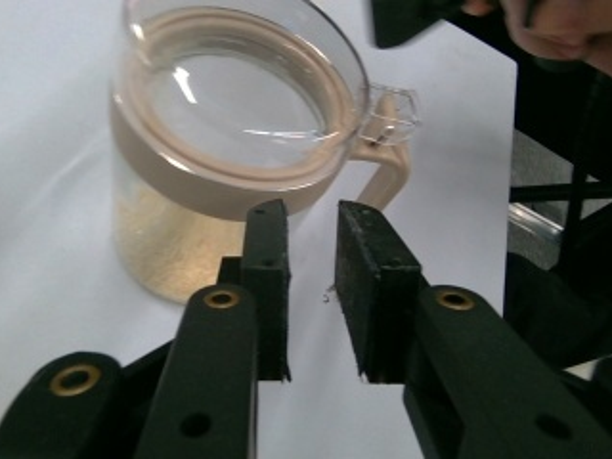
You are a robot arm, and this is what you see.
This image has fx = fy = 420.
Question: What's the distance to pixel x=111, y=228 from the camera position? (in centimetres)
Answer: About 18.8 centimetres.

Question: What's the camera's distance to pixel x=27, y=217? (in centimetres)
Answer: About 17.6 centimetres.

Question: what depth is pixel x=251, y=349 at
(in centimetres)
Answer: About 6.0 centimetres.

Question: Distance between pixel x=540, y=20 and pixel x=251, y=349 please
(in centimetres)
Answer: About 18.2 centimetres.

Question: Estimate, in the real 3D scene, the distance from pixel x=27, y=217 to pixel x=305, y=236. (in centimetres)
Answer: About 13.5 centimetres.

